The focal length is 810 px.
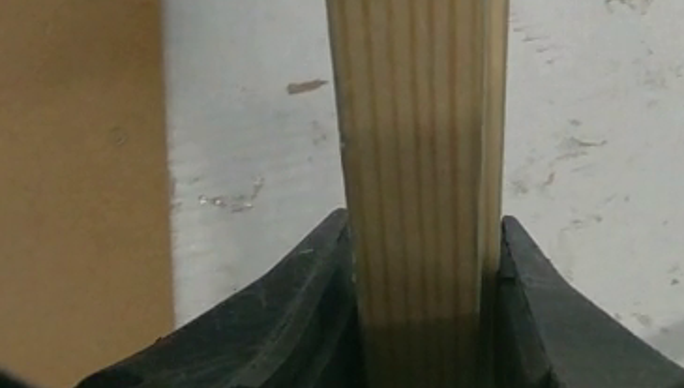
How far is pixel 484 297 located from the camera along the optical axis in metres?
0.102

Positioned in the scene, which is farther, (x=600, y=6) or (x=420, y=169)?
(x=600, y=6)

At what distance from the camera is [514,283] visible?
0.343ft

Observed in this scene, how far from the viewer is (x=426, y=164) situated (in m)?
0.087

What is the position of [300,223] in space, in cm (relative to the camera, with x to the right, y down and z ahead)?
(-1.2, 0.9, 27.0)

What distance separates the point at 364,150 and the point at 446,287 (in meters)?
0.022

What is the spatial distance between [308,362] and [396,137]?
2.6cm

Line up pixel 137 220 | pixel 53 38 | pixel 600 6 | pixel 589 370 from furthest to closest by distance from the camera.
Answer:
pixel 600 6, pixel 137 220, pixel 53 38, pixel 589 370

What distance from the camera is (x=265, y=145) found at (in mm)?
258

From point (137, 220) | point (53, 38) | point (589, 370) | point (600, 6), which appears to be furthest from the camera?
point (600, 6)

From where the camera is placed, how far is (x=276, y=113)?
0.255 meters

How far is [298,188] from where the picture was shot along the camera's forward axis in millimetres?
266

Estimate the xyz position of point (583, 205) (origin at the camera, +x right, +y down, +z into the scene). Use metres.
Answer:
(0.093, 0.005, 0.304)

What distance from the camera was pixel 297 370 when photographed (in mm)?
87

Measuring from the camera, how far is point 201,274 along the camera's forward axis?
0.873 feet

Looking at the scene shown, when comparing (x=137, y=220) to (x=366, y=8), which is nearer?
(x=366, y=8)

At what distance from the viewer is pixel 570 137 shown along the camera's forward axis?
292mm

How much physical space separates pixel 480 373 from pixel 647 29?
221mm

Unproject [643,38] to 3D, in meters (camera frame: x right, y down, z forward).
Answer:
(0.112, -0.058, 0.287)

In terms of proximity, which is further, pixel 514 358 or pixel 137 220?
pixel 137 220

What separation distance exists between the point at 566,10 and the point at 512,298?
199mm

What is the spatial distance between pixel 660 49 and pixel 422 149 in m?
0.239

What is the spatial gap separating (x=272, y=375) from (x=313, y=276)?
3.2 cm
